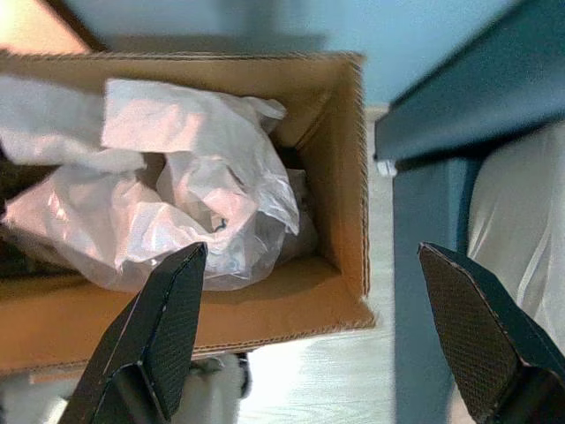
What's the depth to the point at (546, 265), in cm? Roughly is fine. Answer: 36
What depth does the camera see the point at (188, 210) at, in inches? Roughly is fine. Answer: 11
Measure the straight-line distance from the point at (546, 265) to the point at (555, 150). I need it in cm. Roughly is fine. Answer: 13
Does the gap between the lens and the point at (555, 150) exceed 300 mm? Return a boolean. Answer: true
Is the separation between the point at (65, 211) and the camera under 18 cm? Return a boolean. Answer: false
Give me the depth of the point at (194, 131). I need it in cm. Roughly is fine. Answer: 28
